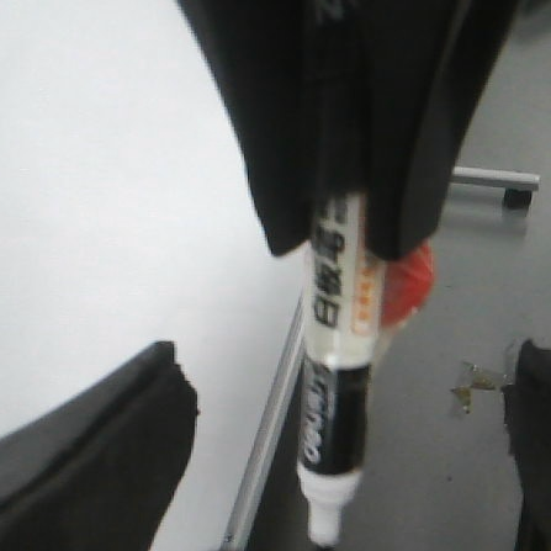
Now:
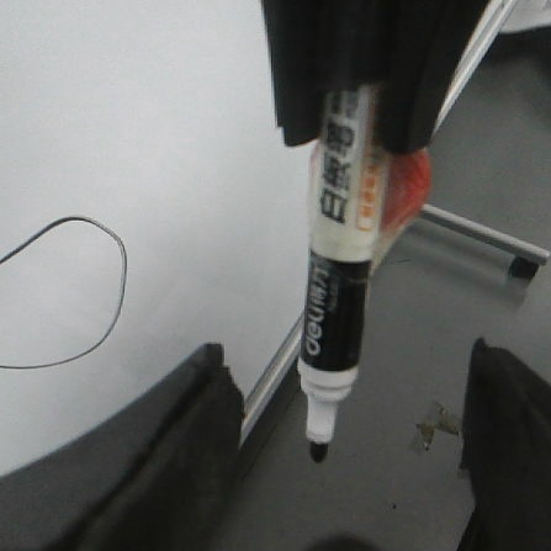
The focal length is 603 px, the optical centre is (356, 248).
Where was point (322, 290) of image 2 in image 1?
moved
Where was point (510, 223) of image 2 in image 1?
[491, 154]
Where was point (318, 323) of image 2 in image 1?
moved
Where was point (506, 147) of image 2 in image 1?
hidden
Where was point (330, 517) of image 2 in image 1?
[390, 507]
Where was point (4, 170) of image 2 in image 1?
out of view
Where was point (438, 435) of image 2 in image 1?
[475, 395]
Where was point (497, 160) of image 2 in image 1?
hidden
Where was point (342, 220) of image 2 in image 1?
moved
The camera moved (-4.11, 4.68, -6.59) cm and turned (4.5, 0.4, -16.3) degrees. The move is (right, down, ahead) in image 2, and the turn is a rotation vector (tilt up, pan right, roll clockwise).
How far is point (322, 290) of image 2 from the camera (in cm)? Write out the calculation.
In image 1: it moved, so can't triangulate
Depth ≈ 12.7 cm
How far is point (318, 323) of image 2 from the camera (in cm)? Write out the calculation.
In image 1: it moved, so can't triangulate
Depth ≈ 12.9 cm
